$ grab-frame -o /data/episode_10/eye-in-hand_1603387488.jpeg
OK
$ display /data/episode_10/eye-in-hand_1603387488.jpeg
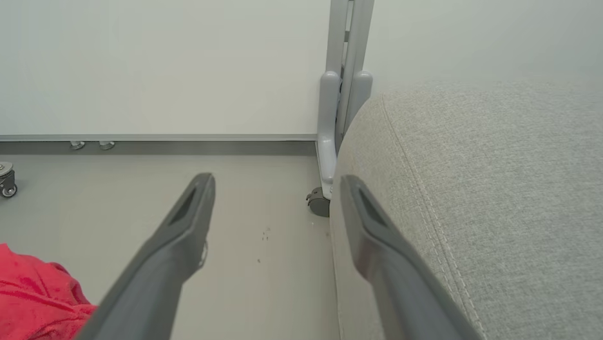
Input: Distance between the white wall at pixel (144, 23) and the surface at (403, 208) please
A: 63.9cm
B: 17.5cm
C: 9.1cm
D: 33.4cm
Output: A
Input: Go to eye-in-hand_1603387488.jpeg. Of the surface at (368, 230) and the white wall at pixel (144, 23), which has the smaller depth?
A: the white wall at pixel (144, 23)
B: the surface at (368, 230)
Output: B
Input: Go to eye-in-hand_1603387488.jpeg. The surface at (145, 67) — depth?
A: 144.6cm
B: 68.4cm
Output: B
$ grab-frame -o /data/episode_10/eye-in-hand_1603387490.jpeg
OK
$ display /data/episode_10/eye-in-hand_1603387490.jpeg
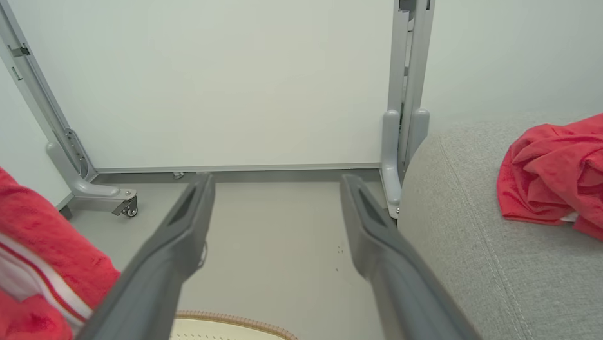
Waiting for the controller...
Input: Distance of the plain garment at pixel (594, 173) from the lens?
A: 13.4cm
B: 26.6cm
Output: B
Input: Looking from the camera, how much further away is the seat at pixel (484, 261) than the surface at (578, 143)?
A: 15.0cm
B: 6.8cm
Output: B
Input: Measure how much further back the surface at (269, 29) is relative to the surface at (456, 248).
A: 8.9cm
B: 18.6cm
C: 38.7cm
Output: C
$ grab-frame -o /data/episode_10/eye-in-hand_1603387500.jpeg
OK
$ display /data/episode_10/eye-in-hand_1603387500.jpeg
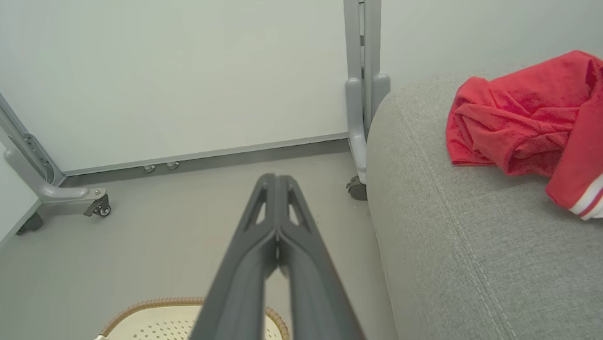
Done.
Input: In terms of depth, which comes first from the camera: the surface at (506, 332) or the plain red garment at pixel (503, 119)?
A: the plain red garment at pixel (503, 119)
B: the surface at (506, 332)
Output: B
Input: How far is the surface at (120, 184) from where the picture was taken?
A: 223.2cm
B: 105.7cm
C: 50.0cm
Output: B
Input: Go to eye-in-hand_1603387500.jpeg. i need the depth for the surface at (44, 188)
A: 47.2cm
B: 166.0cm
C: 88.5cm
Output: C
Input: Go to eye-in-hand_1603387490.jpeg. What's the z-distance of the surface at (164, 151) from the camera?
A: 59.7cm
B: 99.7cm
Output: B
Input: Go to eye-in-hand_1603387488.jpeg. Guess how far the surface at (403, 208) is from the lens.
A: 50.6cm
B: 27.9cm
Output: B
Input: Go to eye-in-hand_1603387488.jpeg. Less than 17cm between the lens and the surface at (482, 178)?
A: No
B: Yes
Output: A
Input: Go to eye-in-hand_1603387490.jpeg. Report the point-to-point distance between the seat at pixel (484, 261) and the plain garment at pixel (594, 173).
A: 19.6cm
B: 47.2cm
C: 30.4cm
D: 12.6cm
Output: D
